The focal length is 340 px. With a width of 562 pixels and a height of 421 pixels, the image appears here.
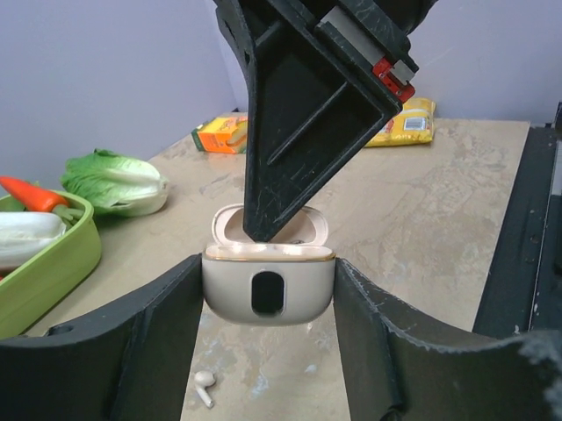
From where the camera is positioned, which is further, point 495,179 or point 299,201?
point 495,179

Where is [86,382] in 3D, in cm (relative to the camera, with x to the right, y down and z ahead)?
(-3.7, 3.1, 6.2)

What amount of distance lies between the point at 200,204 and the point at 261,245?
0.453 metres

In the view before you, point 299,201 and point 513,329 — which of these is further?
point 513,329

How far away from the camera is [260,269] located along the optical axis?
0.128 metres

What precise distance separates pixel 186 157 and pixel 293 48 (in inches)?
24.97

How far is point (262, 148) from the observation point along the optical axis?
0.496ft

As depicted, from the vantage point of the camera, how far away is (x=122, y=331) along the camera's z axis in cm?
7.7

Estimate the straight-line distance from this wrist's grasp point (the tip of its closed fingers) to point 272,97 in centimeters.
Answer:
7.5

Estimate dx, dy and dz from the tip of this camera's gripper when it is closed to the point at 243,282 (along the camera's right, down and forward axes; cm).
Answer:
(-0.8, 0.2, -2.0)

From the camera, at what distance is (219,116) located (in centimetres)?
92.8

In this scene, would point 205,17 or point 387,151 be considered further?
point 205,17

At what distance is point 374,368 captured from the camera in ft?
0.294

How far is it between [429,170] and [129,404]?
49.8 centimetres

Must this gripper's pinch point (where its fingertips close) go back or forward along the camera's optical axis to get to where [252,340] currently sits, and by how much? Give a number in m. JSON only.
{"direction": "forward", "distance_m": 0.185}

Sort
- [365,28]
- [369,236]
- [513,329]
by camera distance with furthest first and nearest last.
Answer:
[369,236] > [513,329] > [365,28]

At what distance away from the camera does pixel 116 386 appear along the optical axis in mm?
74

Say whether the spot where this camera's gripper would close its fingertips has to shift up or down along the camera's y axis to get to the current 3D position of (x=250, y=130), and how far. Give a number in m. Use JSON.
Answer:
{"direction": "up", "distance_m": 0.061}

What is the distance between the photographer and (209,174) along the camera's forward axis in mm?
647

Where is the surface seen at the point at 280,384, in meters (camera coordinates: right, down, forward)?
(-0.005, 0.147, 0.292)

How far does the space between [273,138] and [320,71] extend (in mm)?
35

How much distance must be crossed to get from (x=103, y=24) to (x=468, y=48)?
0.670 metres

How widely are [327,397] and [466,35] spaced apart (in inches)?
23.51

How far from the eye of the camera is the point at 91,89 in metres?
0.656

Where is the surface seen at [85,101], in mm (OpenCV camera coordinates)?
(-386, -216, 652)

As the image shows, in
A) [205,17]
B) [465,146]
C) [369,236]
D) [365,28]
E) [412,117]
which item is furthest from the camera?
[205,17]

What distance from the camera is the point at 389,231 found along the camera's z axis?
16.33 inches
